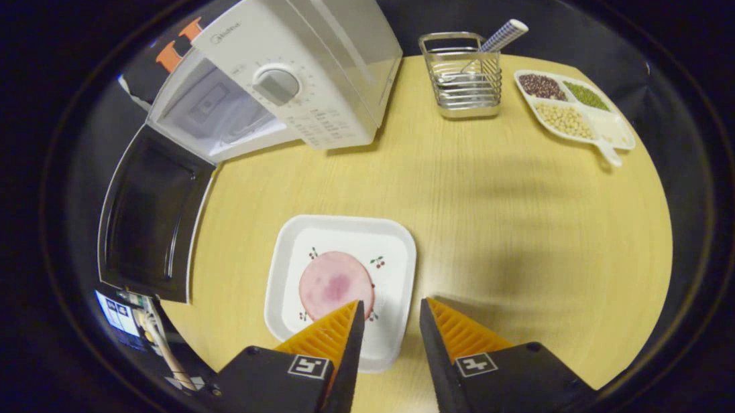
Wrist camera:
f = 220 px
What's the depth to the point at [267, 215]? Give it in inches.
About 10.9 inches.
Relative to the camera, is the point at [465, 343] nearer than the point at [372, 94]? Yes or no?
Yes.
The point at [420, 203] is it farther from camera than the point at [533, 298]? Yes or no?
Yes.
